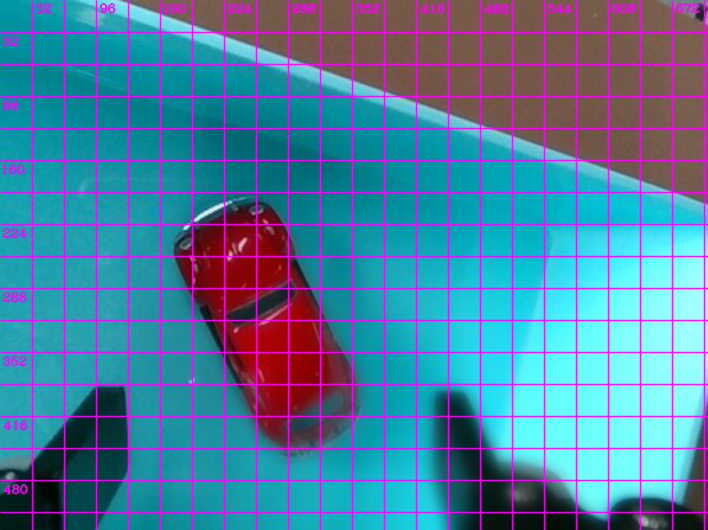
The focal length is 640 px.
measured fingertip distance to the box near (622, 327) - 0.162m
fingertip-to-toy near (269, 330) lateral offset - left by 0.011m
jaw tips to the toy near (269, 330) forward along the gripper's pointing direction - 0.087m
